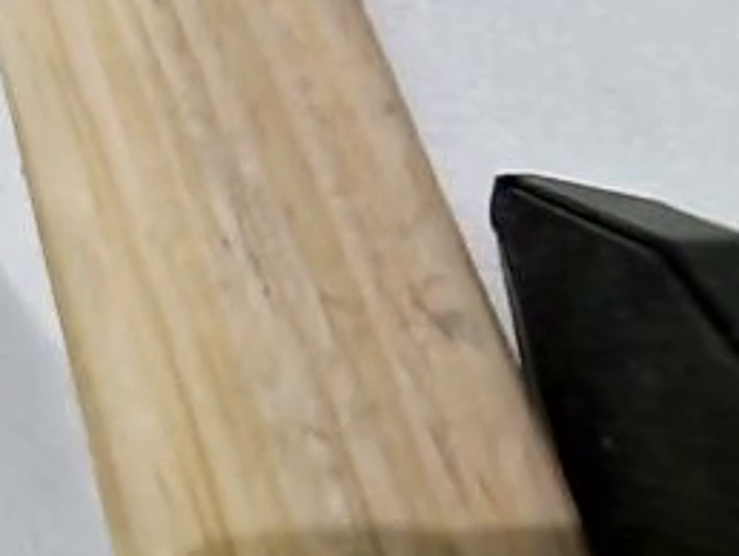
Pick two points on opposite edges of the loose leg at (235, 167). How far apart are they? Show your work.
Physical size ≈ 4.0 cm
Edge pixels: (42, 246), (403, 99)
Apparent size = √((403 - 42)² + (246 - 99)²) = 390 px
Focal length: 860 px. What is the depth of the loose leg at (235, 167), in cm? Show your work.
Distance = focal length × physical size / apparent size = 860 × 4.0 / 390 = 8.8 cm
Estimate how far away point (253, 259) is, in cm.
8.3
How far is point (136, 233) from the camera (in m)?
0.084
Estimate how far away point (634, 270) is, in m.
0.069
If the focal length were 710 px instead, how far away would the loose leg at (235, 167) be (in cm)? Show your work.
Distance = focal length × physical size / apparent size = 710 × 4.0 / 390 = 7.3 cm
